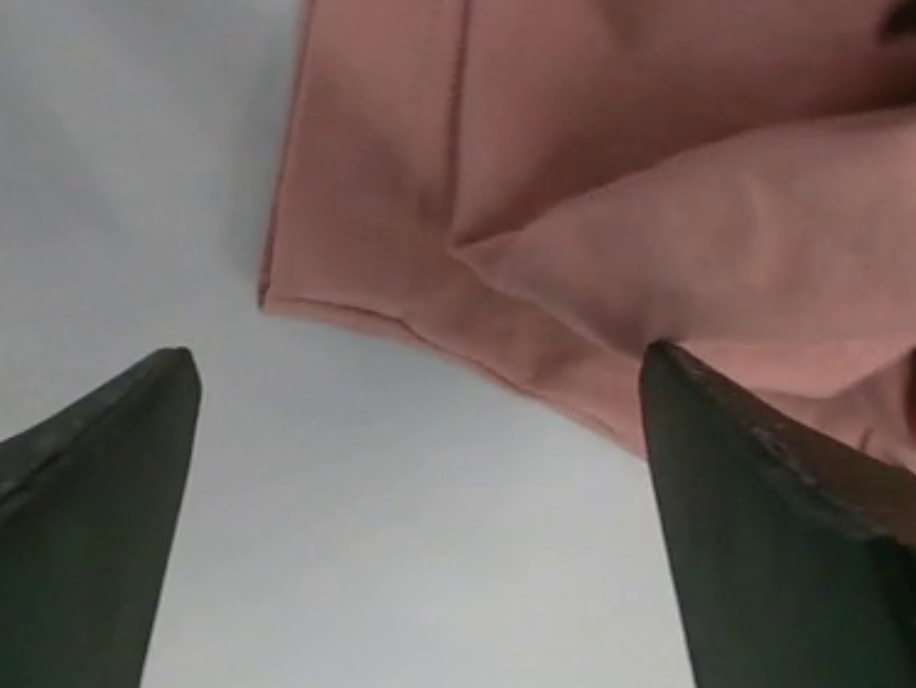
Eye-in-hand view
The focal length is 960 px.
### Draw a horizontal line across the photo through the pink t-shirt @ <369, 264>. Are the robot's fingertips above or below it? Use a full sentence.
In the photo, the robot's fingertips are below the pink t-shirt @ <369, 264>.

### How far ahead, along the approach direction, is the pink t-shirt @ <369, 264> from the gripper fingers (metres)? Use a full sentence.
The approach-axis offset between the TCP and the pink t-shirt @ <369, 264> is 0.02 metres.

